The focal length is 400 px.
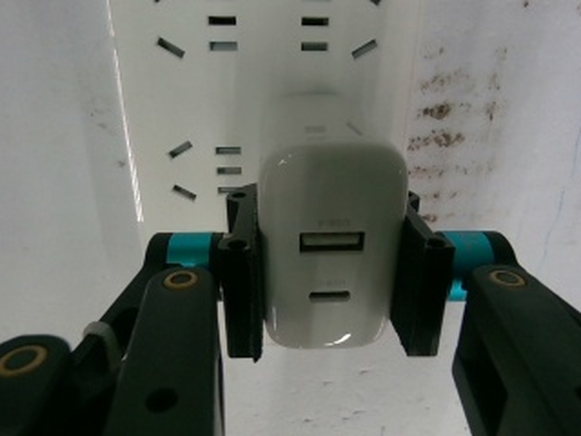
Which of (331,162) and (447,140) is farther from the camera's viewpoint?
(447,140)

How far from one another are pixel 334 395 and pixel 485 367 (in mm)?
151

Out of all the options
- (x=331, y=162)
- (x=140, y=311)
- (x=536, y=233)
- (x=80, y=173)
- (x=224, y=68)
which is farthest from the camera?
(x=536, y=233)

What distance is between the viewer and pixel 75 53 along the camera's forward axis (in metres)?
0.133

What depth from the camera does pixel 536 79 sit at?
150 millimetres

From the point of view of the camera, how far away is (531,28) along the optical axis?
143mm

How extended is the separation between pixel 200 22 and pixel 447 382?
0.672ft

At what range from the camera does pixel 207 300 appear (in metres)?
0.068

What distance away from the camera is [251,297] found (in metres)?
0.084

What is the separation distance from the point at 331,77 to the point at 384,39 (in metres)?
0.022

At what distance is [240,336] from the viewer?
0.289 ft

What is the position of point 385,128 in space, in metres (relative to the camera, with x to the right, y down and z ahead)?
(0.028, -0.027, 0.119)

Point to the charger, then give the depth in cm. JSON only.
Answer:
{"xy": [331, 260], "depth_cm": 9.4}

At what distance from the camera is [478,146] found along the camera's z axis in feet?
0.522

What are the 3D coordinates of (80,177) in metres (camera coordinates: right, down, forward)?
(-0.081, -0.016, 0.150)

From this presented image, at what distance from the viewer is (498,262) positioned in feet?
0.292

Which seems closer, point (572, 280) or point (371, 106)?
point (371, 106)

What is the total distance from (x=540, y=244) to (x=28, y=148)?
0.217 meters
